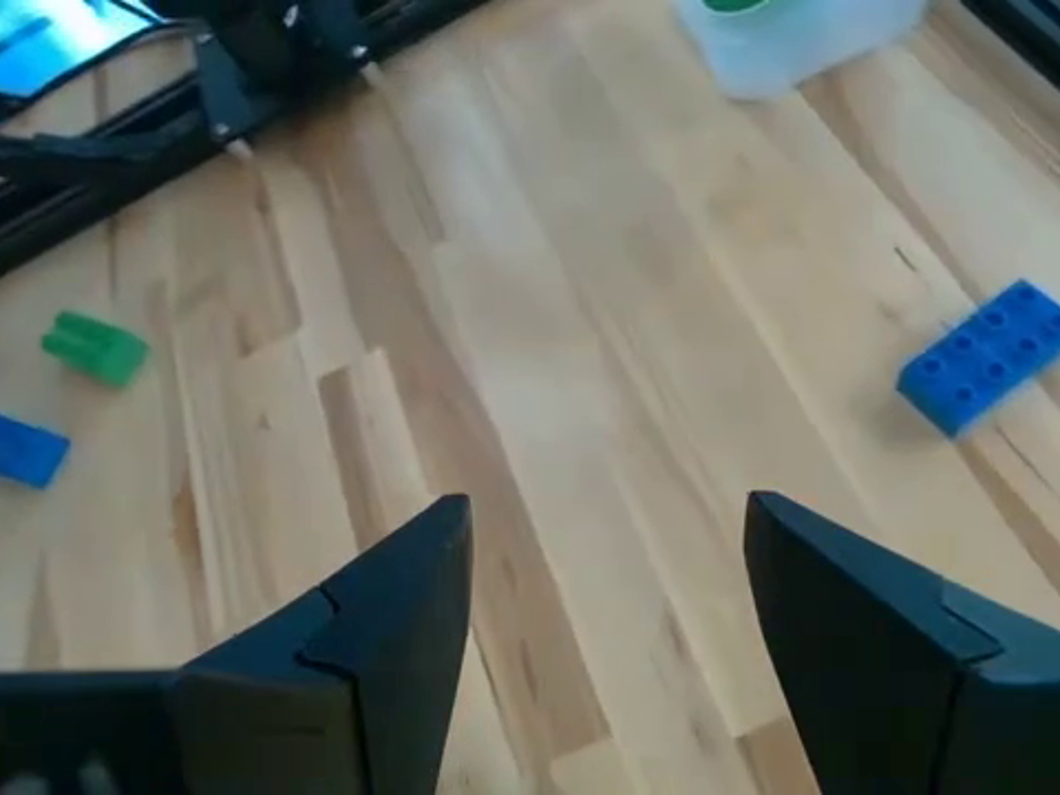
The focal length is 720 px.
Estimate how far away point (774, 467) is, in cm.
31.8
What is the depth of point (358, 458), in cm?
38.0
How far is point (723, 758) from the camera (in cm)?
28.0
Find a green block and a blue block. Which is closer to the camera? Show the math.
Green block: at (82, 341), depth ≈ 45.0 cm
Blue block: at (1019, 332), depth ≈ 28.9 cm
Compare the depths: 28.9 < 45.0
Closer to the camera: blue block
